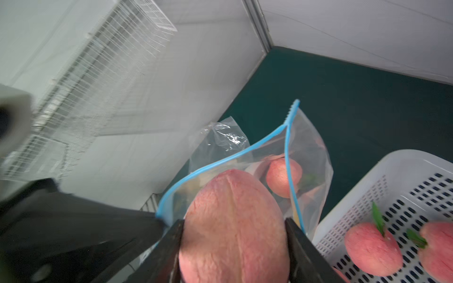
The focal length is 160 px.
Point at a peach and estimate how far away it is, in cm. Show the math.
Position in the image: (373, 251)
Opposite edges: (352, 260), (395, 239)
Apparent size = √((395 - 352)² + (260 - 239)²) = 48 px
Actual size ≈ 6.9 cm
Distance = focal length · actual size / apparent size = 160 · 6.9 / 48 = 23.0 cm
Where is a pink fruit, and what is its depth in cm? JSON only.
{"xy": [233, 242], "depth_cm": 7.2}
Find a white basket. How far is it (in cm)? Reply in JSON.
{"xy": [408, 184], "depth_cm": 25.4}
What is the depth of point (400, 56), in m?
0.360
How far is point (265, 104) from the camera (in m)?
0.544
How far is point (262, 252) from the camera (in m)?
0.071
